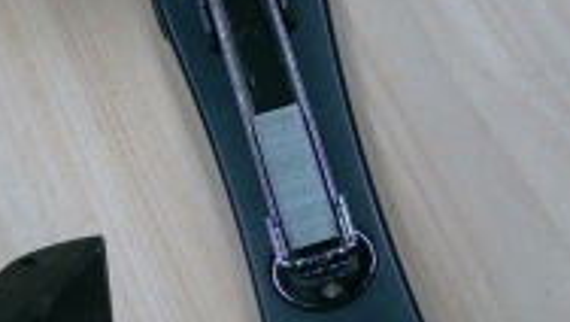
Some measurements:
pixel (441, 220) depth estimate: 190mm
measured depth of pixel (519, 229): 187mm
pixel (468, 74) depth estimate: 202mm
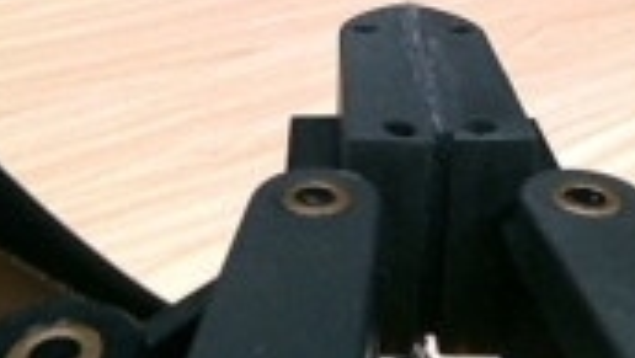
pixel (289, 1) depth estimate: 439mm
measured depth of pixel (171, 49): 411mm
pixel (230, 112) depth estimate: 376mm
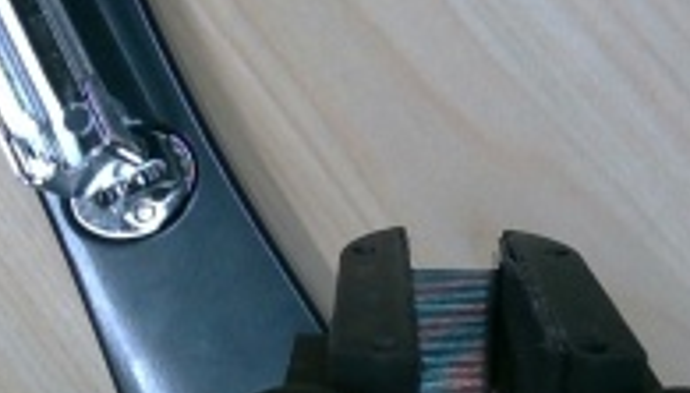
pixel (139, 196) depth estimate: 166mm
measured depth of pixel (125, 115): 168mm
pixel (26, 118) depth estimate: 169mm
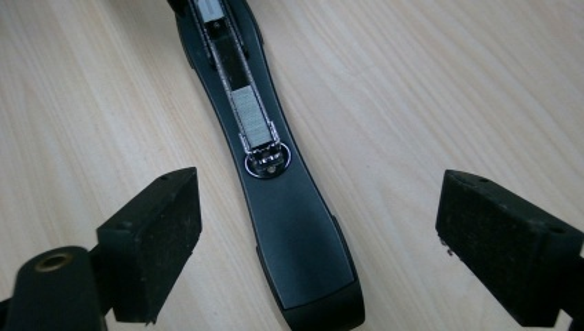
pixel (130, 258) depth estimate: 63mm
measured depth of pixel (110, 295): 65mm
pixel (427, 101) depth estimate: 204mm
